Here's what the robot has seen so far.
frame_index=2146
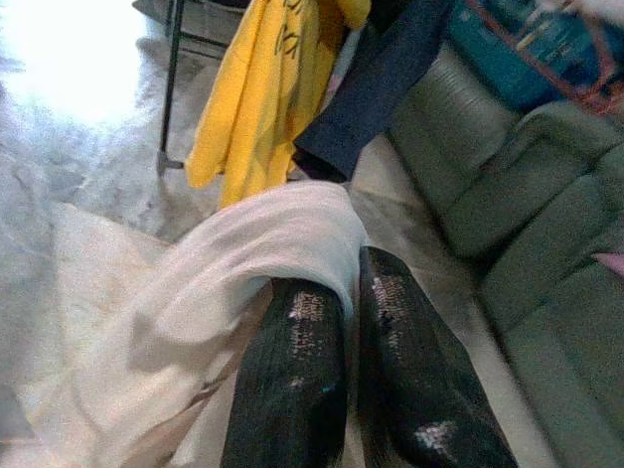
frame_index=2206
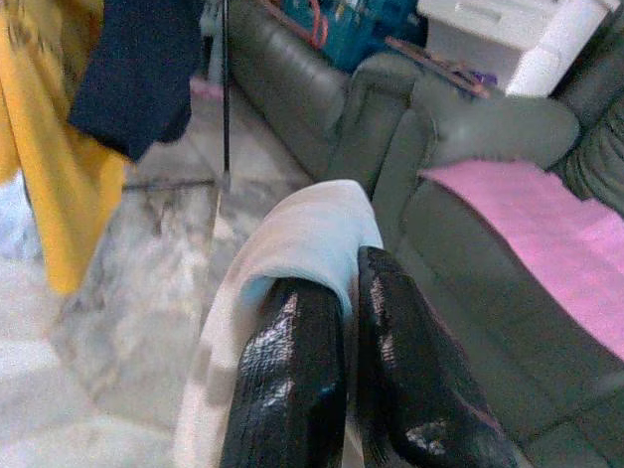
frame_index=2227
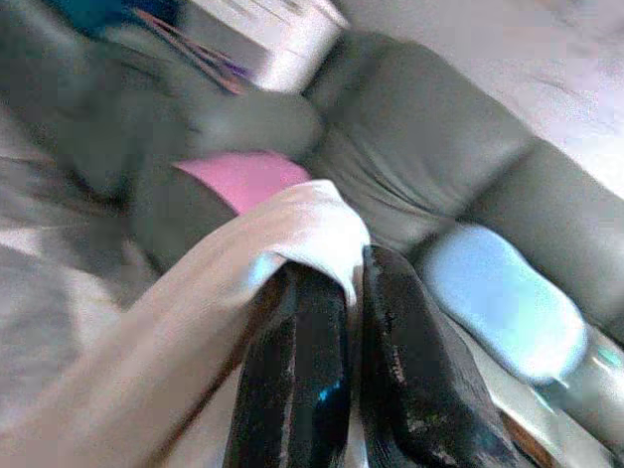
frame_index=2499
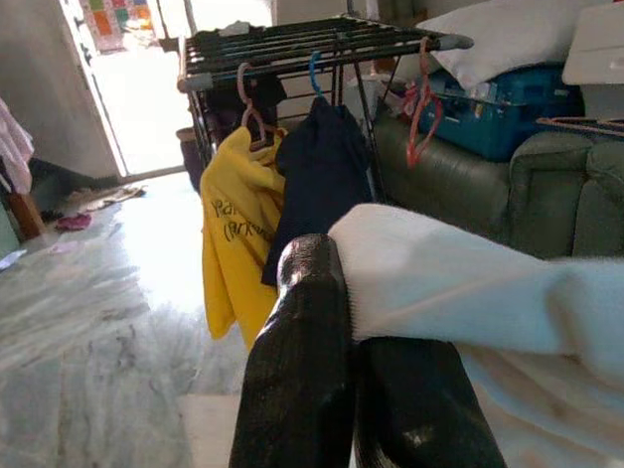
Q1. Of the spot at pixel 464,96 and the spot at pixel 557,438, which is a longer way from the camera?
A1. spot at pixel 464,96

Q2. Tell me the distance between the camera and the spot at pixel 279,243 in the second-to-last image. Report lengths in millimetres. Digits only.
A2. 77

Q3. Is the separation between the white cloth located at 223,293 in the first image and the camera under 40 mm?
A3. No.

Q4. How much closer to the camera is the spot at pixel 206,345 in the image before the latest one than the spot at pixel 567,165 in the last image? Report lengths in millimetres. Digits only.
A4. 869

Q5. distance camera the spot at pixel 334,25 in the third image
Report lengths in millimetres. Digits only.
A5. 1150

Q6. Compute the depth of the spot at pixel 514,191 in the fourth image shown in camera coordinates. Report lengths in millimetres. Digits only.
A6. 1095

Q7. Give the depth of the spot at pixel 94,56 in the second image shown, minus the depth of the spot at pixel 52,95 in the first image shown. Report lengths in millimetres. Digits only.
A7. -520

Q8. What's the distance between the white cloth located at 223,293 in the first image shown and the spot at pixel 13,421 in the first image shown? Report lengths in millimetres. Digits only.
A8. 677

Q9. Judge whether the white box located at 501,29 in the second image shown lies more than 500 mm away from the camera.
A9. Yes.

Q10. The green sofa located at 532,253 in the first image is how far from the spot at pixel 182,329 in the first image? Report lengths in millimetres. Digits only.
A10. 992

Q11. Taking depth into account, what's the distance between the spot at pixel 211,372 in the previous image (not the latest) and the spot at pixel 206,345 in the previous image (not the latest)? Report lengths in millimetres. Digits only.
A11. 6

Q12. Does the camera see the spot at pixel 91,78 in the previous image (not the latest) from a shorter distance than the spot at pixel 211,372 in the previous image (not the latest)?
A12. No.

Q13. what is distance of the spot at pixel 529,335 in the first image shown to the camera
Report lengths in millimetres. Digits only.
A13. 908

